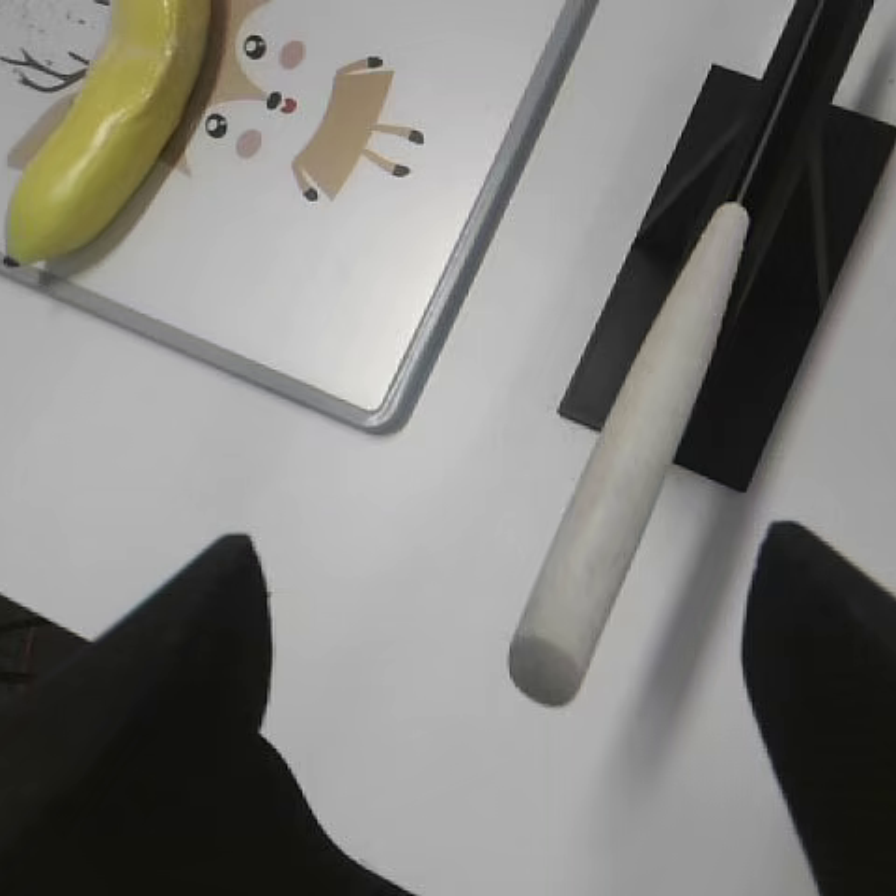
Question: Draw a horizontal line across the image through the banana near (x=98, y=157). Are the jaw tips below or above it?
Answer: Below.

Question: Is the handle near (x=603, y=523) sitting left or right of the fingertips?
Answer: right

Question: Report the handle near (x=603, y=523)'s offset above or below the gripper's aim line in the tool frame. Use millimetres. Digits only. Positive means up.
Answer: -38

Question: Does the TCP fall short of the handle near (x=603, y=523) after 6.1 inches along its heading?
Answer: Nope.

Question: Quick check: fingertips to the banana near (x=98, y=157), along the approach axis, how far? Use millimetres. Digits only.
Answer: 283

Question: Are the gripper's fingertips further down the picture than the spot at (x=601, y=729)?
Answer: Nope.

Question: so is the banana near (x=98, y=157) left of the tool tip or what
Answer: Yep.

